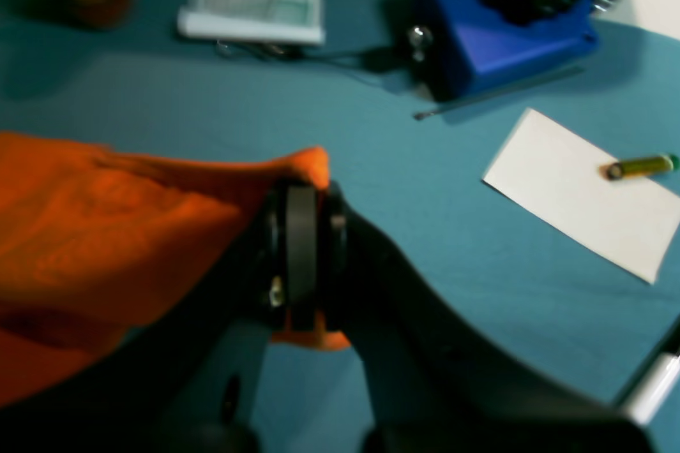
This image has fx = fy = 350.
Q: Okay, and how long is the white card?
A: 14.1 centimetres
